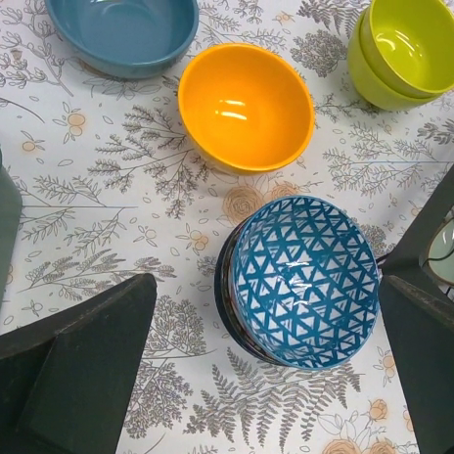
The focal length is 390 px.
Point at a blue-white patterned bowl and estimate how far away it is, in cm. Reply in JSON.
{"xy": [302, 266], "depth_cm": 30.8}
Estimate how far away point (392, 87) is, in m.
0.350
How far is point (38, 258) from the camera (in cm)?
28.6
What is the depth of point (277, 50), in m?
0.393
